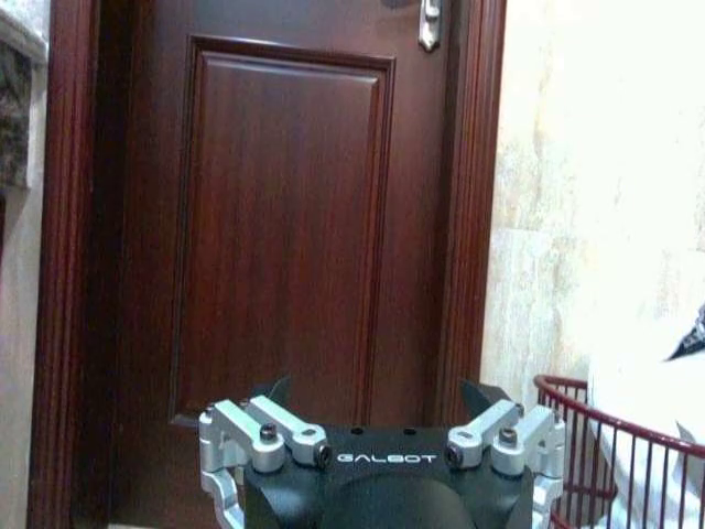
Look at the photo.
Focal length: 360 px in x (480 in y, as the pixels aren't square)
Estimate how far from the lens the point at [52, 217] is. 25.1 in.
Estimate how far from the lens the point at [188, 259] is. 29.9 in.
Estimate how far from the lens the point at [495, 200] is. 25.8 in.
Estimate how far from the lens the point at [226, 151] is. 29.7 in.
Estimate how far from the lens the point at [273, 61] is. 29.6 in.
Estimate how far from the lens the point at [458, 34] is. 27.7 in.
